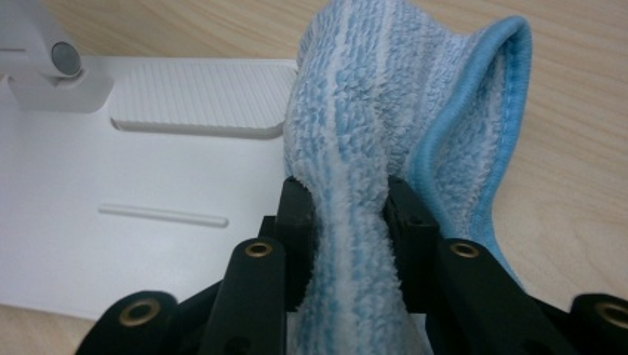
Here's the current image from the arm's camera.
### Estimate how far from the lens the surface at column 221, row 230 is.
12.9 centimetres

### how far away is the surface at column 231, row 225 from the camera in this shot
12.9 centimetres

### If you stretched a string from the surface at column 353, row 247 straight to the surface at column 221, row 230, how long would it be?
7.2 centimetres

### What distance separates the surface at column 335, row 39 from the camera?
9.6 centimetres

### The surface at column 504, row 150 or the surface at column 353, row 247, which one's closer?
the surface at column 353, row 247

